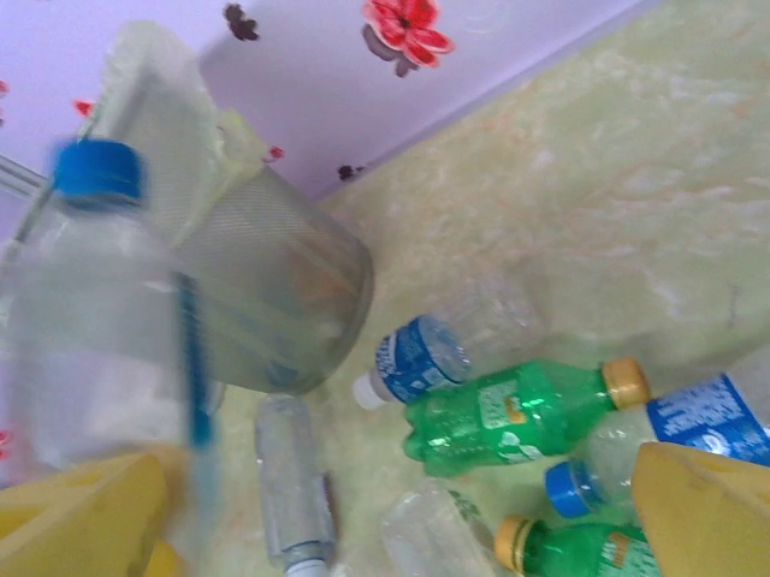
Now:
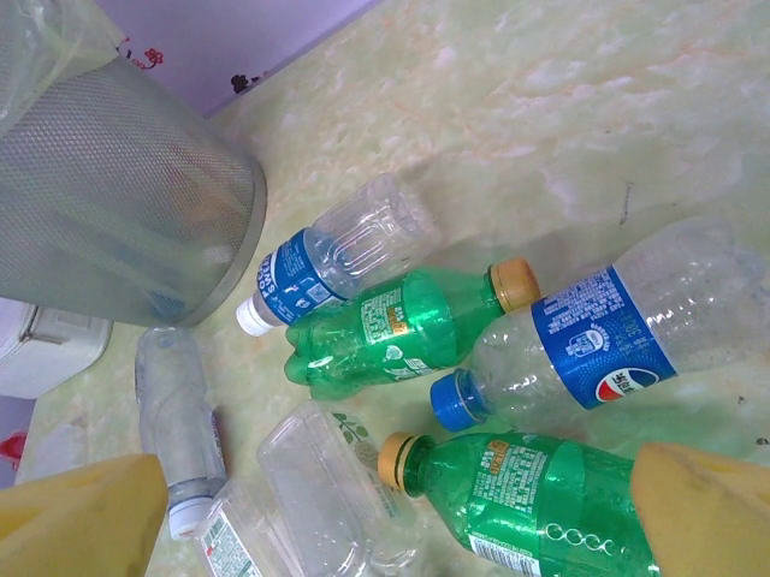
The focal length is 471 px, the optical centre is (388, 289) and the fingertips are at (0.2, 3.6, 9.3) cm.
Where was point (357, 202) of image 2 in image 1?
[471, 296]
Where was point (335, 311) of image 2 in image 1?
[449, 394]
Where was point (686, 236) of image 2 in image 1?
out of view
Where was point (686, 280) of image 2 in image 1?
out of view
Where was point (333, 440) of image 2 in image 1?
[452, 518]
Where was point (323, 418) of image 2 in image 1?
[442, 496]
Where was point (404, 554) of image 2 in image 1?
out of view
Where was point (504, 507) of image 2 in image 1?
out of view
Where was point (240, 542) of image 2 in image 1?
out of view
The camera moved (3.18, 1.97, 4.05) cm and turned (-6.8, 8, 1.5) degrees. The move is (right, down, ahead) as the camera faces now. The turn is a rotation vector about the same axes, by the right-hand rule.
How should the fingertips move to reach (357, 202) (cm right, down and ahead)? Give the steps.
Match in image 1: (471, 296)
Lens distortion: small
Corrected for the turn = (471, 296) rotated by (6.8, -8, -1.5) degrees = (404, 239)
Disparity in x = 404 - 357 = 47 px
Pixels from centre = 404 - 388 = 16 px
Depth = (focal length * move right - pixels from centre * move ahead) / disparity = (471 * 3.18 - 16 * 4.05) / 47 = (1497.78 - 64.8) / 47 = 1432.98 / 47 = 30.5 cm
Right of the camera = (x - centre x) * depth / focal length = (357 - 388) * 30.5 / 471 = -2.0 cm
Down from the camera = (y - centre y) * depth / focal length = (202 - 289) * 30.5 / 471 = -5.6 cm
From the fingertips = (right, down, depth) - fingertips = (-2.0, -5.6, 30.5) - (0.2, 3.6, 9.3) = (-2.2, -9.2, 21.2) cm
Would closing now pinch that exact spot? no
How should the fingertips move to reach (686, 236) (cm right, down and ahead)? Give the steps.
Match in image 1: out of view, so can't triangulate
Depth ~ 19.3 cm
Right of the camera ~ 12.4 cm
Down from the camera ~ -2.2 cm
From the fingertips = (right, down, depth) - fingertips = (12.4, -2.2, 19.3) - (0.2, 3.6, 9.3) = (12.2, -5.8, 10.0) cm
Would closing now pinch that exact spot? no
